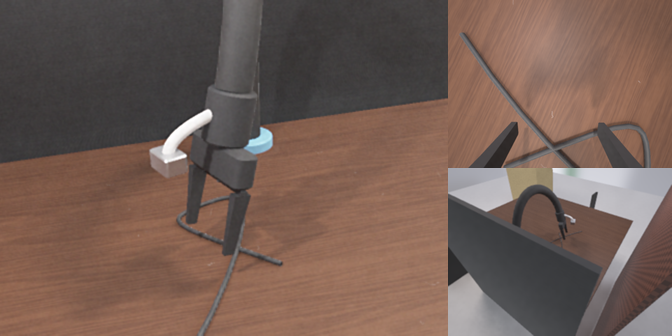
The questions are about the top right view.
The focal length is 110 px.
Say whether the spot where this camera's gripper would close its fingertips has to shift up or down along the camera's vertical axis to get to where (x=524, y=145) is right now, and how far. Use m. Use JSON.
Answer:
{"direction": "down", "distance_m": 0.038}

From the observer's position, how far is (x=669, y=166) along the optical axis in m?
0.149

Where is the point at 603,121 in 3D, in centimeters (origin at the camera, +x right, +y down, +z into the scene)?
(6.1, 5.3, 14.9)

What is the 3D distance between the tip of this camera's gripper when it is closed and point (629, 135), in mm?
110

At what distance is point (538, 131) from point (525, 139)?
2.4 centimetres

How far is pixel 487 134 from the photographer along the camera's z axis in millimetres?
146

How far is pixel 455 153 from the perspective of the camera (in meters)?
0.145

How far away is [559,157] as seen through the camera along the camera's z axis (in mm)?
140

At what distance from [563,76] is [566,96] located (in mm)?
29

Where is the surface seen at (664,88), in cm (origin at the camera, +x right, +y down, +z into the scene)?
(15.1, 0.6, 15.2)

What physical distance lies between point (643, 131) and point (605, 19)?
0.545 ft

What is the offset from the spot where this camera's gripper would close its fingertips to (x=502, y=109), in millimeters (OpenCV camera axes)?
(-79, -12, 34)

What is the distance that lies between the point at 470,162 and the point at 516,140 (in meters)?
0.069

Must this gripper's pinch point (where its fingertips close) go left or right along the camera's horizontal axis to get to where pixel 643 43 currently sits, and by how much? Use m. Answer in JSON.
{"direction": "right", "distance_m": 0.124}

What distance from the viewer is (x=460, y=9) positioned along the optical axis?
0.152 metres

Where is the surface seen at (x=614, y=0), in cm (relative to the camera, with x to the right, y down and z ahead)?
(8.0, -12.3, 15.6)

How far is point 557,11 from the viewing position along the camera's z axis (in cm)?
15.4

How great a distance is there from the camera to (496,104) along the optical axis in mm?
148

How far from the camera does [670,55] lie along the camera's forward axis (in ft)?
0.506

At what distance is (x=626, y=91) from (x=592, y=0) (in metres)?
0.141

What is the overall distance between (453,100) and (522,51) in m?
0.118

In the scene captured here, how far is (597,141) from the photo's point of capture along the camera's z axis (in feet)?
0.486
